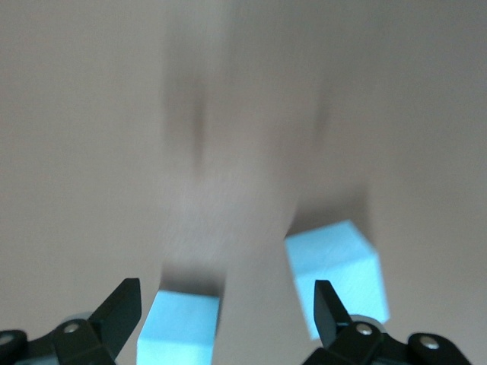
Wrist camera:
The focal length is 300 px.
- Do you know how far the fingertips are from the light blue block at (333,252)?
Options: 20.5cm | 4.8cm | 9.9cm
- 9.9cm
